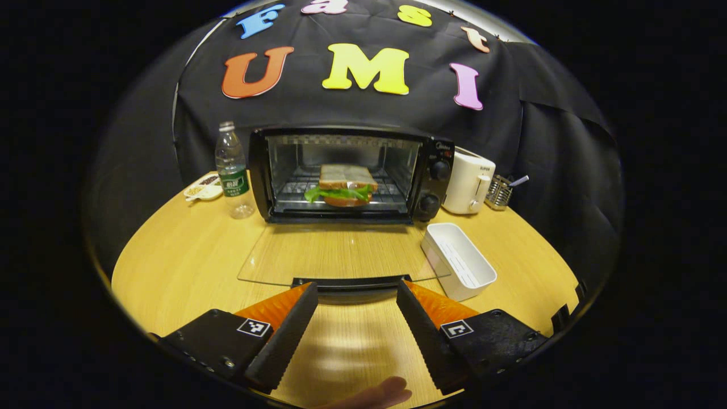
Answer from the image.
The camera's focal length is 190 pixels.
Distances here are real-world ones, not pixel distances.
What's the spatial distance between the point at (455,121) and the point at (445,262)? 68.1 cm
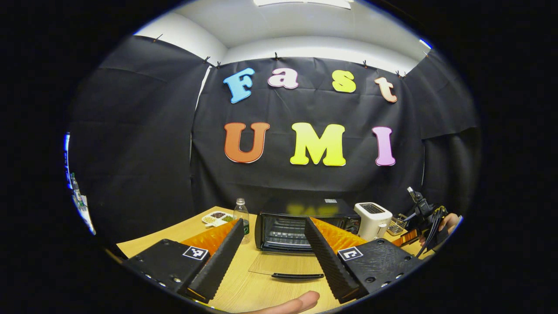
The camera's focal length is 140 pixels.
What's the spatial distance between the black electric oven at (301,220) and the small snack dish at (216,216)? 47.9 cm
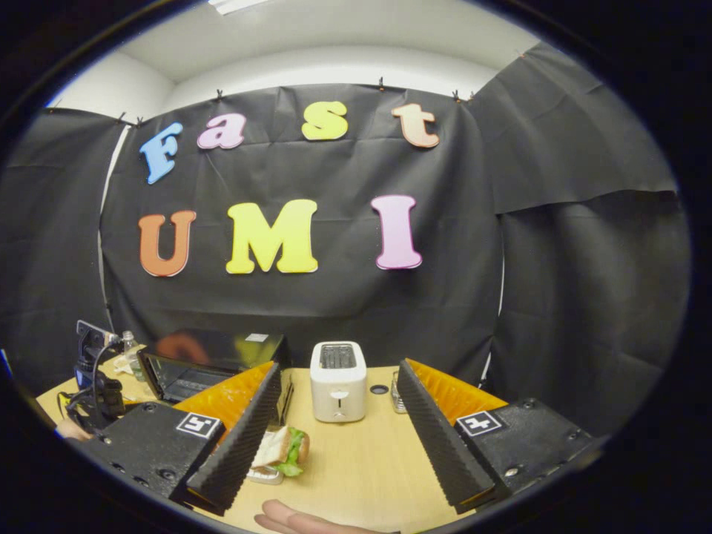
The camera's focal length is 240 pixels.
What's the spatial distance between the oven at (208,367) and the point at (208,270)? 54.2 cm
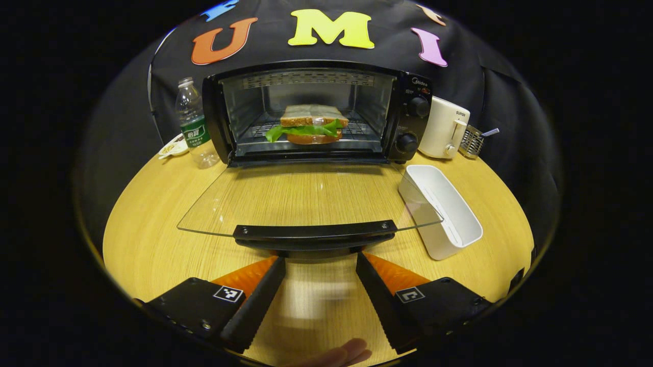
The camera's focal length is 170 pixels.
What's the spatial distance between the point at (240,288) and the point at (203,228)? 15.0 cm
